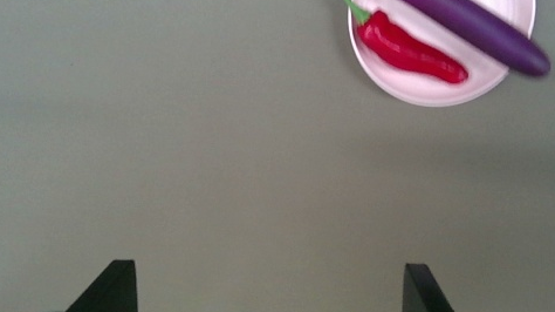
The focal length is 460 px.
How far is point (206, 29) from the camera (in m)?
0.539
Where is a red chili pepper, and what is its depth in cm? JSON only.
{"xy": [382, 36], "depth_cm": 48.3}
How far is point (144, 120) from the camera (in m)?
0.578
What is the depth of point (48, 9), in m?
0.549
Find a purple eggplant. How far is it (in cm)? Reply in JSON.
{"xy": [494, 36], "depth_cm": 45.5}
